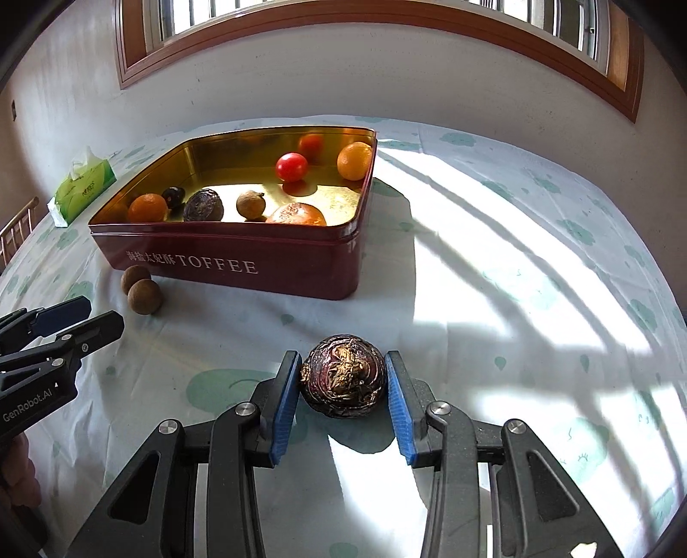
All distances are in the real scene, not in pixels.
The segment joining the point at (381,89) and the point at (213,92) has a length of 44.1cm.
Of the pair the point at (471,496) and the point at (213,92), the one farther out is the point at (213,92).
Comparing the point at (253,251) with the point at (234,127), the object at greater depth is the point at (234,127).
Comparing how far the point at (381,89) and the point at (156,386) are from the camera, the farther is the point at (381,89).
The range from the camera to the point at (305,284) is 14.7cm.
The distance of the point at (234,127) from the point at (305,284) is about 45.4cm.
